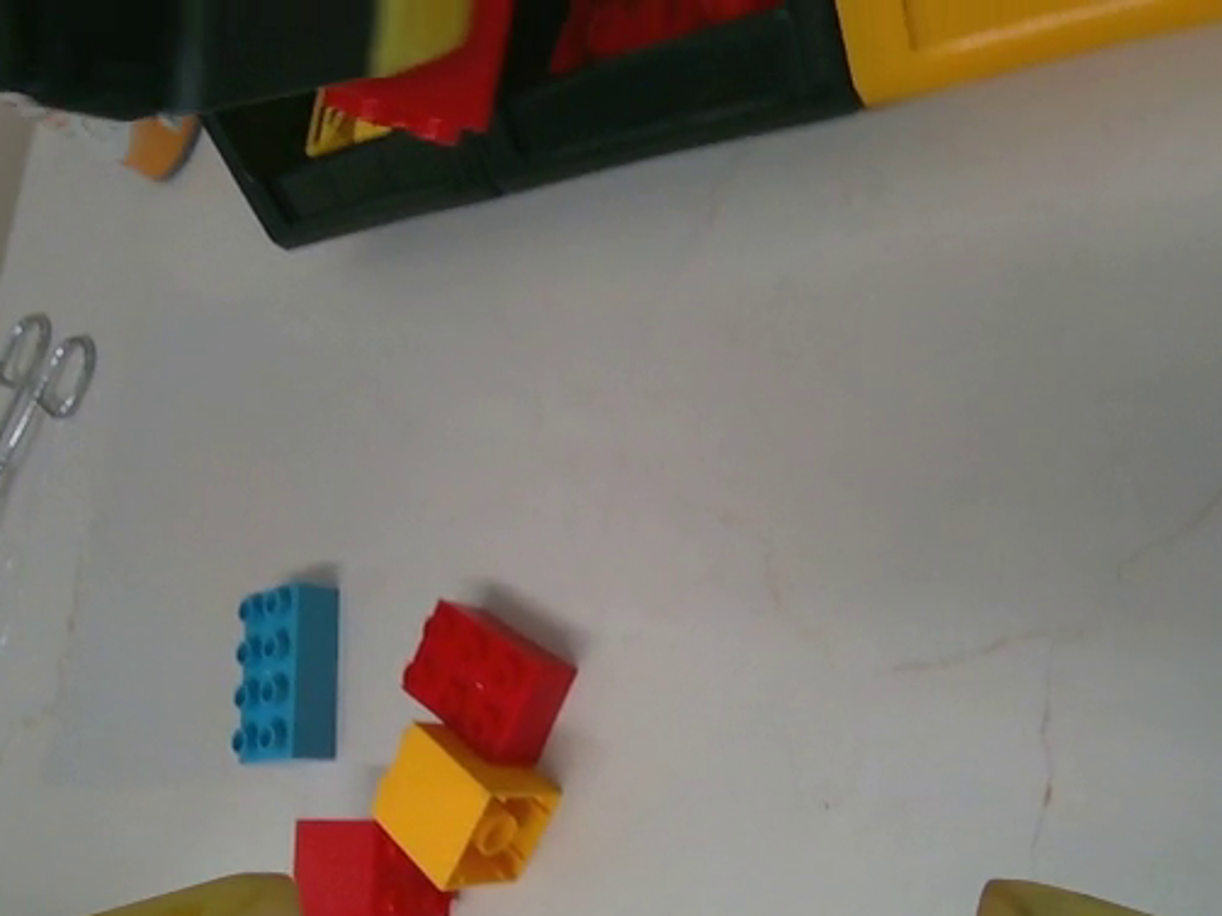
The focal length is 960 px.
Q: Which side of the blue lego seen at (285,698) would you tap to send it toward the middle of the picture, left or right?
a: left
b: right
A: a
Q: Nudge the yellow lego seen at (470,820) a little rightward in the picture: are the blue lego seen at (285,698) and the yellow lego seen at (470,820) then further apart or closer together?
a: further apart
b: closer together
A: a
